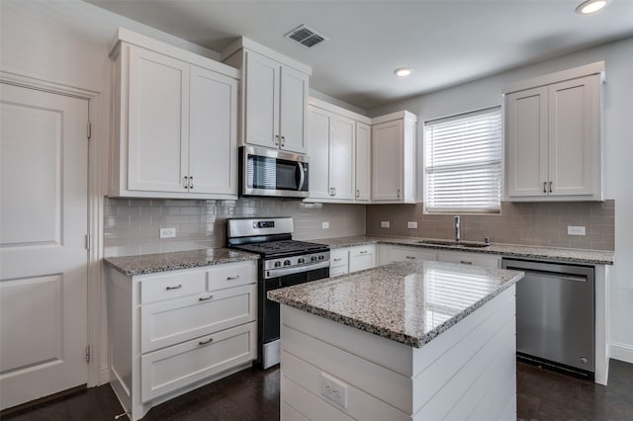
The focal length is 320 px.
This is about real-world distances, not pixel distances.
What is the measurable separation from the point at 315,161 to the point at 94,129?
201cm

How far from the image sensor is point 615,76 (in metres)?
2.78

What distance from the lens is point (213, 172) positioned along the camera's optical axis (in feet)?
8.49

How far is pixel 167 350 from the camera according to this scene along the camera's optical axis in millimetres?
2084

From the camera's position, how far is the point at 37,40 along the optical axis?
2.10 meters

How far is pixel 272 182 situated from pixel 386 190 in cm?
172

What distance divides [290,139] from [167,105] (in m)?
1.12

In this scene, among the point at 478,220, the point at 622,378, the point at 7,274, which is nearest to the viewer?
the point at 7,274

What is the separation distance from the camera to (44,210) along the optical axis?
7.04 ft

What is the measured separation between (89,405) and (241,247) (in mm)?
1482

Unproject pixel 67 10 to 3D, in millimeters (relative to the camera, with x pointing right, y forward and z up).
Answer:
(-1708, 2205, 1375)

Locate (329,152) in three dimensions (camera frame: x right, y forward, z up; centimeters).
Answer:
(15, 371, 67)

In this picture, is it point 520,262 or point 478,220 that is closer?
point 520,262

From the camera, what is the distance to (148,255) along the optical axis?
249 centimetres

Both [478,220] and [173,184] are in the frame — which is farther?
[478,220]

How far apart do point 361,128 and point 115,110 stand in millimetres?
2730

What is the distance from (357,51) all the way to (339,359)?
2.76 m

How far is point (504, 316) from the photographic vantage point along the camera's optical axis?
64.6 inches

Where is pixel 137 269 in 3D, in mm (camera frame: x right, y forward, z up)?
(-1082, 1945, -357)

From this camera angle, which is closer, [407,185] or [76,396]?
[76,396]

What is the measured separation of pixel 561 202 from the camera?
3.00m

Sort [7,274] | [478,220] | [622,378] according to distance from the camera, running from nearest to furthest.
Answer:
[7,274]
[622,378]
[478,220]

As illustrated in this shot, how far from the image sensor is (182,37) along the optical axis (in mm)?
2717
